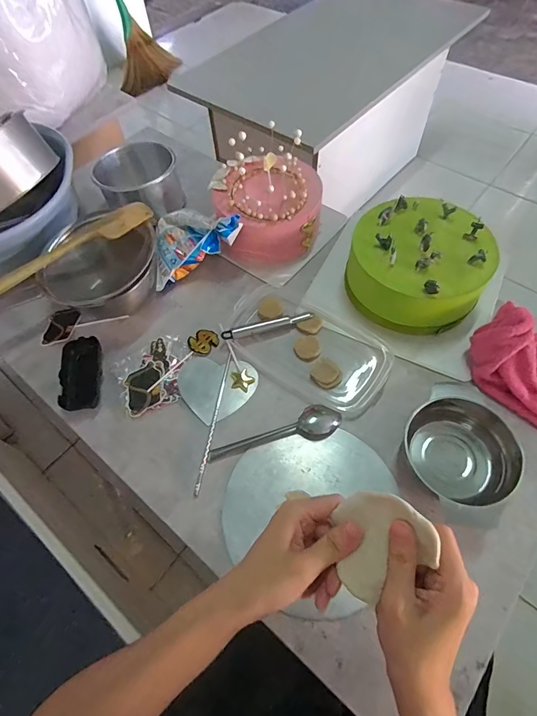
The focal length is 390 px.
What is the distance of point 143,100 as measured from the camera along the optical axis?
2003 millimetres

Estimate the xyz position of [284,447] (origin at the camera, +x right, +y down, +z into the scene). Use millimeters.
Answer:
(21, 115, 497)

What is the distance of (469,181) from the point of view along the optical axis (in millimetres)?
1517

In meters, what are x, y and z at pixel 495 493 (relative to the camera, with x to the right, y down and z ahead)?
(0.256, 0.152, 0.437)

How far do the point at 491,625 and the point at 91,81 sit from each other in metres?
1.27

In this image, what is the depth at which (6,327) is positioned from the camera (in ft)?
2.02

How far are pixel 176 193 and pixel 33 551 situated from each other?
0.68 metres

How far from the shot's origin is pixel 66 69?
0.85 meters

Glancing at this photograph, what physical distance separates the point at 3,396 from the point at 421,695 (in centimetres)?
128.0

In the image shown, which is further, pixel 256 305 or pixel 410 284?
pixel 256 305

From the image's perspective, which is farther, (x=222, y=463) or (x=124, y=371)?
(x=124, y=371)

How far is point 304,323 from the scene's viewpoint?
0.58 meters

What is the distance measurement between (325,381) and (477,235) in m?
0.30

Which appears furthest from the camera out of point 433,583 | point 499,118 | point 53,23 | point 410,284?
point 499,118

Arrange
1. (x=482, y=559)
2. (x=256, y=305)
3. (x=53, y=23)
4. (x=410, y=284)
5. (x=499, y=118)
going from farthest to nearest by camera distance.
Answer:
(x=499, y=118)
(x=53, y=23)
(x=256, y=305)
(x=410, y=284)
(x=482, y=559)

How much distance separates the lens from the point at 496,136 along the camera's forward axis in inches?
66.20

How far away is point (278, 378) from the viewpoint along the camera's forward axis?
54.7 cm

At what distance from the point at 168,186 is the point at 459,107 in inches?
70.70

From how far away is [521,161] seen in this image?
5.128ft

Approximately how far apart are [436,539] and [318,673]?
0.809 feet

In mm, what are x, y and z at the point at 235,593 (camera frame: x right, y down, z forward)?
(-24, 166, 273)

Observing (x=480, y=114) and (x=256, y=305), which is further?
(x=480, y=114)

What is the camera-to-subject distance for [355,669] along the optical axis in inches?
14.98
